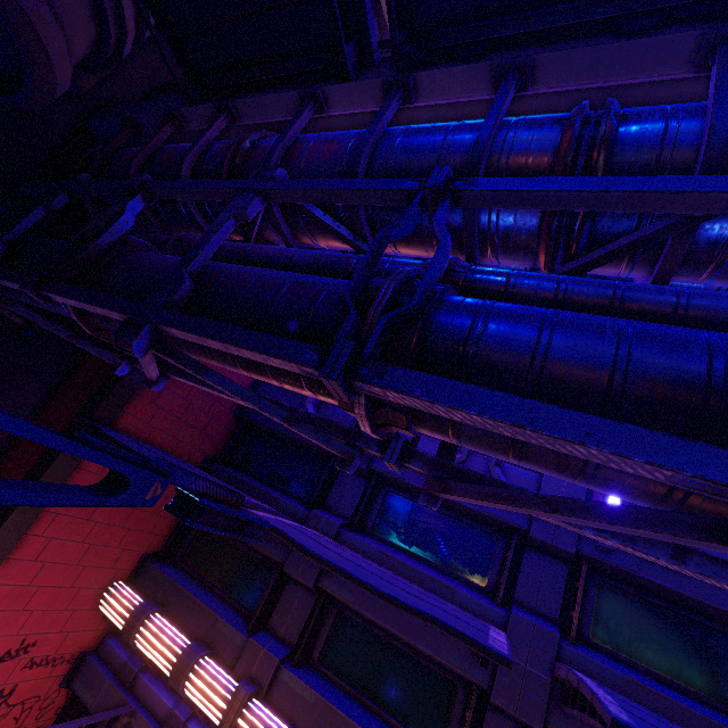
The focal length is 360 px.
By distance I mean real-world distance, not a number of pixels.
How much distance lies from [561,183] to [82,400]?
10.5m

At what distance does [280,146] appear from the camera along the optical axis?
5.32 meters

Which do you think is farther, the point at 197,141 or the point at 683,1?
the point at 197,141

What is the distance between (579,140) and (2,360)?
1166cm

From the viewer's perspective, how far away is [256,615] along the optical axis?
8828 mm

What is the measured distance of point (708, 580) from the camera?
9.89 feet

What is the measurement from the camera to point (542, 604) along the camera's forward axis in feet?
25.0

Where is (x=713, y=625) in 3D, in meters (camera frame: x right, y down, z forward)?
(6.58, 4.91, 6.85)

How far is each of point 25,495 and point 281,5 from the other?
7055 mm

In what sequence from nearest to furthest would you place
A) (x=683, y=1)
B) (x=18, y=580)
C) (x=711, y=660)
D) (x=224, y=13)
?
1. (x=683, y=1)
2. (x=224, y=13)
3. (x=711, y=660)
4. (x=18, y=580)

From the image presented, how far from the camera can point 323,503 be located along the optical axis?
10.2 meters

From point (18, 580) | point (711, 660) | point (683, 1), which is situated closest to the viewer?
point (683, 1)

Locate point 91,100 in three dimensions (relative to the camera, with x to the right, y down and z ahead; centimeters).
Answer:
(-681, -658, 910)

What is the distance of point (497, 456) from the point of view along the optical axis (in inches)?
123

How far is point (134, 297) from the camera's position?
479 centimetres

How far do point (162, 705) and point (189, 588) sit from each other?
234 centimetres

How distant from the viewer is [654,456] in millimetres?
1843

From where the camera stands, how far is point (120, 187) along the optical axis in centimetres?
605

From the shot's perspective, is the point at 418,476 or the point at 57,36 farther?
the point at 418,476

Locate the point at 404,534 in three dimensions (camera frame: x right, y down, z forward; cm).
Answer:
(104, 438, 938)

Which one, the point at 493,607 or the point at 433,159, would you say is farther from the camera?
the point at 493,607

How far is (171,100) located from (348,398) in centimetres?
839

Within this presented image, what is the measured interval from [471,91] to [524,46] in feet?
2.30
